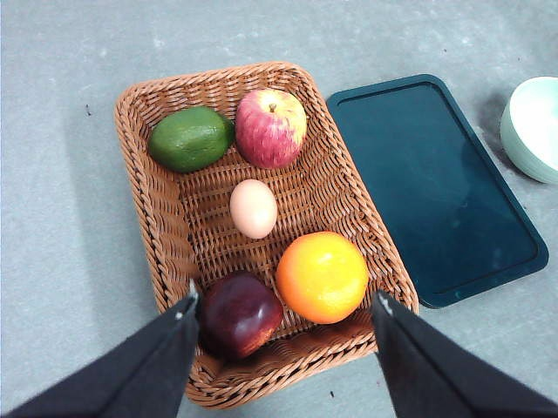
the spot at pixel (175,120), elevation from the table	6.8 centimetres.
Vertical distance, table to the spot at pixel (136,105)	5.7 centimetres.
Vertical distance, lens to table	37.5 centimetres.
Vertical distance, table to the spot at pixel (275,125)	8.0 centimetres.
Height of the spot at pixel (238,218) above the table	4.2 centimetres.
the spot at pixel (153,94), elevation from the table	5.8 centimetres.
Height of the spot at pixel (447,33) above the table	0.0 centimetres.
